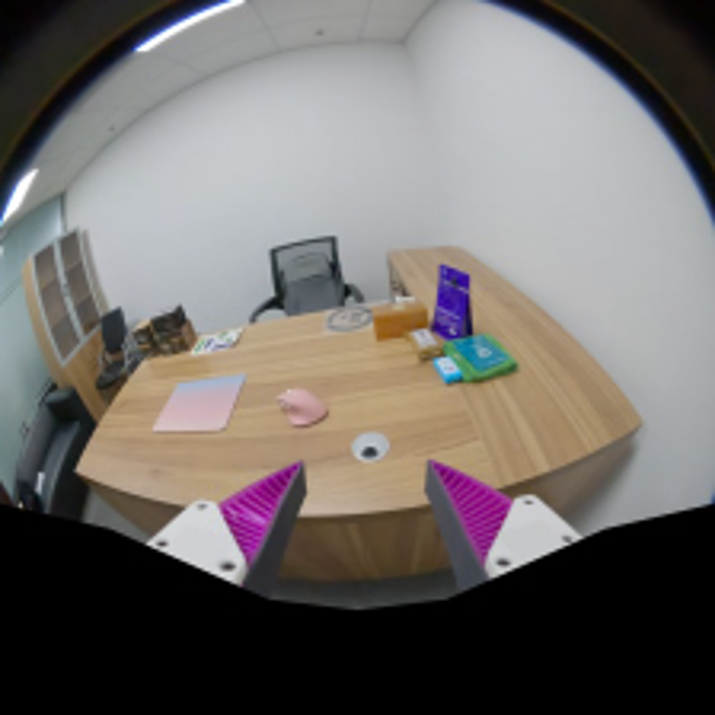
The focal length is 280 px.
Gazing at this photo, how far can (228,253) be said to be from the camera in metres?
1.891

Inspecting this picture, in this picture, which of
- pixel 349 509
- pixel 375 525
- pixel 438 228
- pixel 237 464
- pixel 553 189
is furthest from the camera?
pixel 438 228

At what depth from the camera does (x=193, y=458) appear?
0.503 metres

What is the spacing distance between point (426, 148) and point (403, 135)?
187 millimetres

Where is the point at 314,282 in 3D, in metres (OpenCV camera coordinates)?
(-0.242, -0.413, 1.501)

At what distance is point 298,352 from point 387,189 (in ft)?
5.046

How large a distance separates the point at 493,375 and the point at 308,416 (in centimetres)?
41.8

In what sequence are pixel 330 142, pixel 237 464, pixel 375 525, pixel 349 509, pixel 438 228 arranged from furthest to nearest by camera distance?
pixel 438 228
pixel 330 142
pixel 237 464
pixel 375 525
pixel 349 509

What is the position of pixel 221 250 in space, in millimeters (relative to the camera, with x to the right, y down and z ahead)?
(-1057, -826, 1874)

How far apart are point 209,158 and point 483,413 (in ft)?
7.610

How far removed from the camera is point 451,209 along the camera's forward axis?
1.566m

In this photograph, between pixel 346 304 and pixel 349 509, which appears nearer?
pixel 349 509

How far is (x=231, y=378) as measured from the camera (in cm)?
73.3

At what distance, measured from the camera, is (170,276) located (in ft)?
6.300

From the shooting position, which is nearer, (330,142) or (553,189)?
(553,189)

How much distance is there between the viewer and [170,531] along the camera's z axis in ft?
0.223

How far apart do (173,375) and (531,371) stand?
107.2cm

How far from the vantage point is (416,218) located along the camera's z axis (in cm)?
183.2

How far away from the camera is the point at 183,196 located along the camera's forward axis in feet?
5.195

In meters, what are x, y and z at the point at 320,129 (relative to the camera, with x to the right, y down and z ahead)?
(-0.261, -1.595, 1.447)

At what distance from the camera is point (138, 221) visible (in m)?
1.605

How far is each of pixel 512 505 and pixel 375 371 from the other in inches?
22.97

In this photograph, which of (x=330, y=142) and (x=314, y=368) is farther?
(x=330, y=142)
